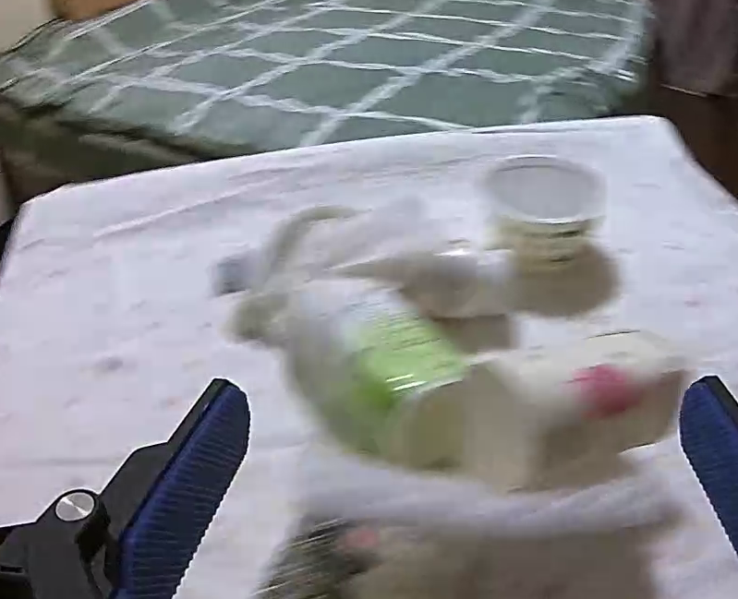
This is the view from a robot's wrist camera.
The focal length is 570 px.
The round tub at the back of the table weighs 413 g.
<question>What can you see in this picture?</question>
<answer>A blurry view past two dark blue gripper fingers shows a cluster of containers and other pale items on a white cloth, with a green and white checked bed behind.</answer>
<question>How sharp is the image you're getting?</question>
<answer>Blurry, with motion blur</answer>
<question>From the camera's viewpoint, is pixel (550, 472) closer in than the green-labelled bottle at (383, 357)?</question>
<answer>yes</answer>
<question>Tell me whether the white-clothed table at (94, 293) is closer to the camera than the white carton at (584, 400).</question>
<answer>no</answer>
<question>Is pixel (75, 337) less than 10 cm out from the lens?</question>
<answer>no</answer>
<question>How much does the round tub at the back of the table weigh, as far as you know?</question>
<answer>413 g</answer>
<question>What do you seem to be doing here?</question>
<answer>Reaching to pick up items from a table</answer>
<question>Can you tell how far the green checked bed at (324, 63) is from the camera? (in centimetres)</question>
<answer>approx. 133.0 cm</answer>
